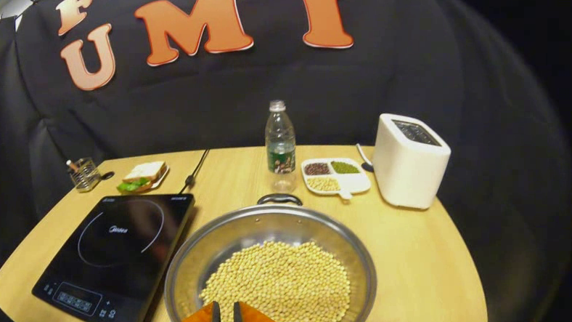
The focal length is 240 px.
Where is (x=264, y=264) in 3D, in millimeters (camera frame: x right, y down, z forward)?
(-27, 180, 328)

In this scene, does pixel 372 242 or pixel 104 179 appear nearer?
pixel 372 242

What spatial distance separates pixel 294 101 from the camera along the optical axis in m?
0.786

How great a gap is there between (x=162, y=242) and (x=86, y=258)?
0.162 meters

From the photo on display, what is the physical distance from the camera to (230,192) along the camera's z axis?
0.560m

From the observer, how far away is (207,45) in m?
0.661

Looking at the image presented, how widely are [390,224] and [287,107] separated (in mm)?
540

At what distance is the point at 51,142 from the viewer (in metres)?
0.655

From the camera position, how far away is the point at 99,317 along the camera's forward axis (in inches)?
6.81

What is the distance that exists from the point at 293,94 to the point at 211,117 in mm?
301

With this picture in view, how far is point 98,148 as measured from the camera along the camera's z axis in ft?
2.667

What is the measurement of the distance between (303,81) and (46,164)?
113.9 cm

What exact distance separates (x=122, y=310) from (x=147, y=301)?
0.044 m

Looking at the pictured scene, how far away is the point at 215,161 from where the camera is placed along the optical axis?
0.723 m

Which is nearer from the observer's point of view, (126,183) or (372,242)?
(372,242)

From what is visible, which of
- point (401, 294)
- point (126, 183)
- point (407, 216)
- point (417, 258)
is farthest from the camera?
point (126, 183)

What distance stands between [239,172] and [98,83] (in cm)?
70.1

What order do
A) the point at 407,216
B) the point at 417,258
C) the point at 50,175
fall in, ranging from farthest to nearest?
the point at 50,175 > the point at 407,216 > the point at 417,258

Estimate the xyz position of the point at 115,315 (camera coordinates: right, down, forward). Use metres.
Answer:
(-0.221, 0.233, 0.184)

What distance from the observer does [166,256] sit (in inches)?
11.95

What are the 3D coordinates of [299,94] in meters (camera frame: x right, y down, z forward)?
(0.056, -0.255, 0.775)

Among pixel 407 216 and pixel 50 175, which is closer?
pixel 407 216

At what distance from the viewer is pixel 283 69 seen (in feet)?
2.387
